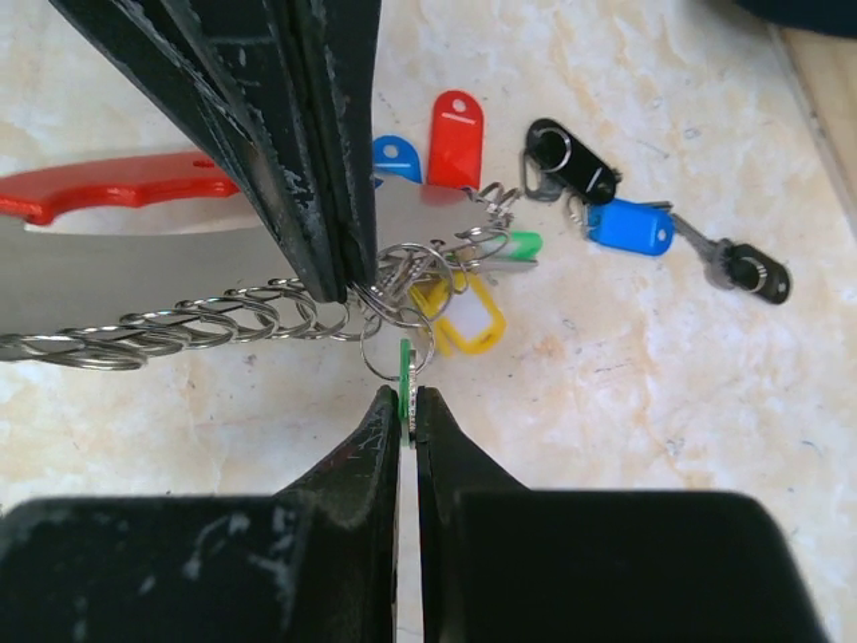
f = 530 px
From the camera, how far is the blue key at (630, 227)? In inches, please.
The blue key at (630, 227) lies at roughly 9.4 inches from the camera.
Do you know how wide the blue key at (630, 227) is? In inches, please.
From the image, the width of the blue key at (630, 227) is estimated at 0.8 inches.
